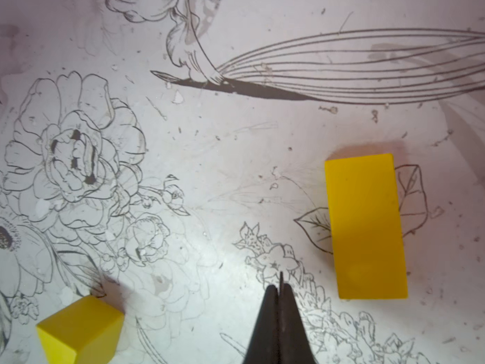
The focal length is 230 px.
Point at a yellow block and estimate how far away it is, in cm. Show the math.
Pixel: (365, 220)
Opposite edges: (331, 232), (401, 225)
Span in pixels = √((401 − 331)² + (232 − 225)²) = 70 px
Actual span ≈ 3.0 cm
Distance from the camera = focal length × actual span ÷ span in pixels = 230 × 3.0 ÷ 70 = 9.9 cm
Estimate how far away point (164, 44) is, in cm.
14.0
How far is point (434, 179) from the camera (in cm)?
11.4
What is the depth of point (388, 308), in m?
0.118
